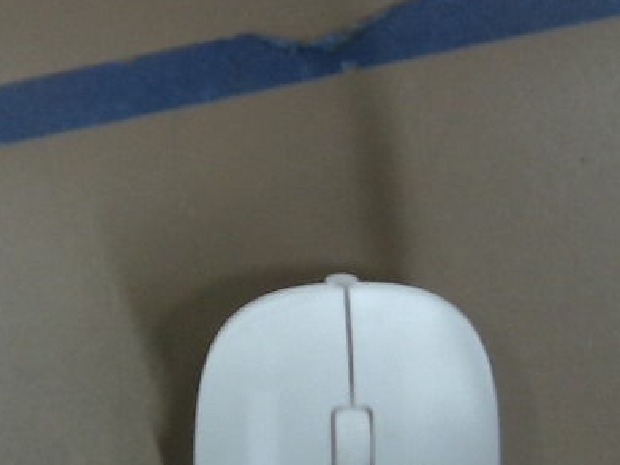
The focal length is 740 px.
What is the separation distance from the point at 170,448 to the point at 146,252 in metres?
0.044

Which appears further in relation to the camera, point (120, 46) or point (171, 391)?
point (171, 391)

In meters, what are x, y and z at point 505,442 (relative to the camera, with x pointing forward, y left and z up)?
(0.161, -0.043, -0.046)

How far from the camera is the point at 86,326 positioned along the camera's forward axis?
5.62 inches

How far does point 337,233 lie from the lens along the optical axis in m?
0.141

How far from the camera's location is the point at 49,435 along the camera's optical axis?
0.150 m

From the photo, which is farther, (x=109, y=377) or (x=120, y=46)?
(x=109, y=377)

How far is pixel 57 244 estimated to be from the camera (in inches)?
5.39

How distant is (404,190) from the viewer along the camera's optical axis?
0.459 feet

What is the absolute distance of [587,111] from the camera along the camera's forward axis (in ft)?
0.455

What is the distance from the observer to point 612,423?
6.38 inches

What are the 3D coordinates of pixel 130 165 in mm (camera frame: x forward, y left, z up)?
(133, 33, 12)

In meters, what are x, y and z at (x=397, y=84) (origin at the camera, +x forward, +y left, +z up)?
(0.133, -0.016, 0.026)

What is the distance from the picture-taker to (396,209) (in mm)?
141

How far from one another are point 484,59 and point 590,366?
0.229ft

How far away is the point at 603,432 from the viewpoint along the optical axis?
163 mm

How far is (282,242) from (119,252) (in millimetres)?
31

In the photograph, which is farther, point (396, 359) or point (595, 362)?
point (595, 362)

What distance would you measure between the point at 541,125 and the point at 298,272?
53mm
